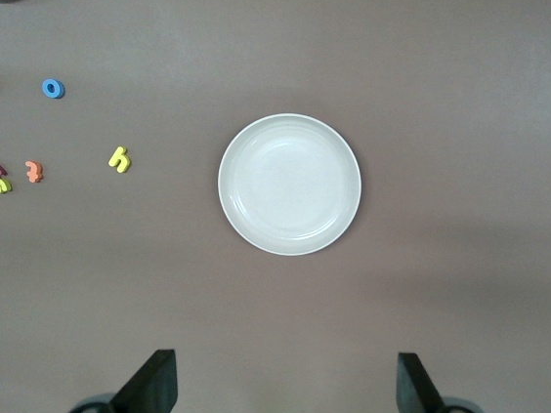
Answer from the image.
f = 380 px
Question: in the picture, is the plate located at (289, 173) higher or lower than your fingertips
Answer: higher

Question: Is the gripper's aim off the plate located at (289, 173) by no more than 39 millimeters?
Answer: no

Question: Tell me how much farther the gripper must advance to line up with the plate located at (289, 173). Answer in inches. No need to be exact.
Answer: 15

